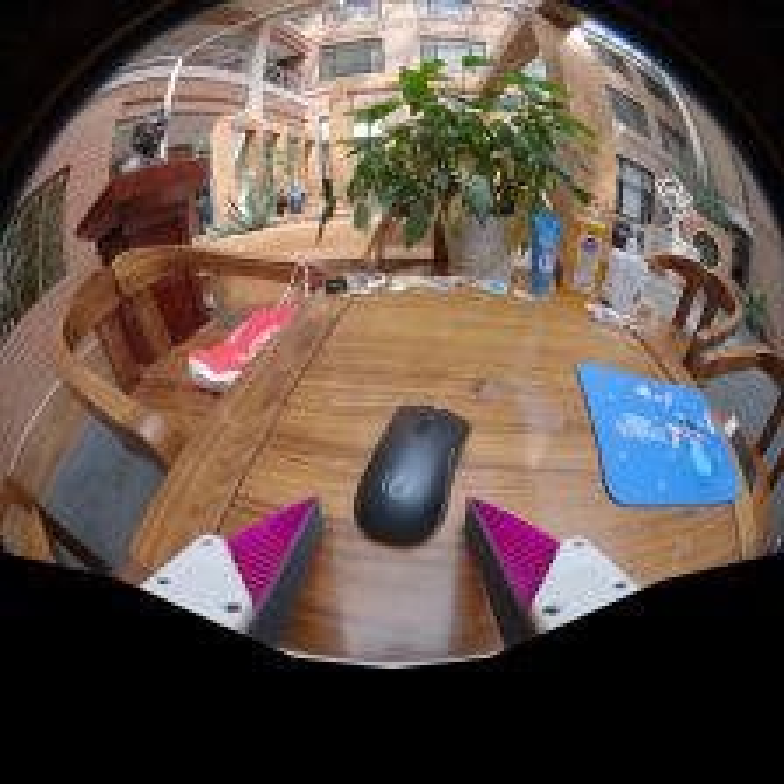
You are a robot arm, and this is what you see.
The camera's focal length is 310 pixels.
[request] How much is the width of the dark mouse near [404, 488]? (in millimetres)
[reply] It measures about 56 millimetres.
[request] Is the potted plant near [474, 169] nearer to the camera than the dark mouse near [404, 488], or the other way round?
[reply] The dark mouse sits closer.
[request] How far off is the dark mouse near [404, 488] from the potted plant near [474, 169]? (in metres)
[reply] About 0.948 metres apart.
